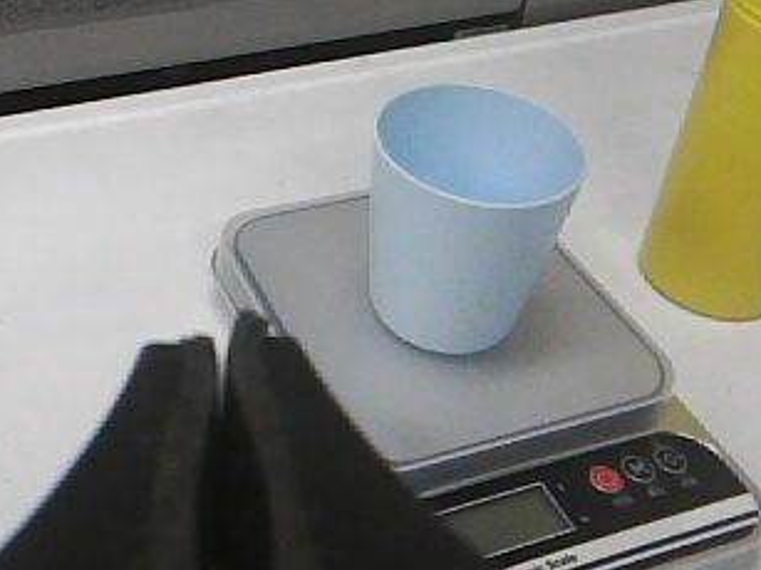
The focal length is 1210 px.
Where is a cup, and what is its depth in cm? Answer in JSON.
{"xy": [477, 169], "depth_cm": 46.3}
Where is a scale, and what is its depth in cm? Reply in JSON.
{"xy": [549, 442], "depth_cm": 44.1}
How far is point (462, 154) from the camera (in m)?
0.461
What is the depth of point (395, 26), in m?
0.720
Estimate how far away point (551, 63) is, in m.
0.714
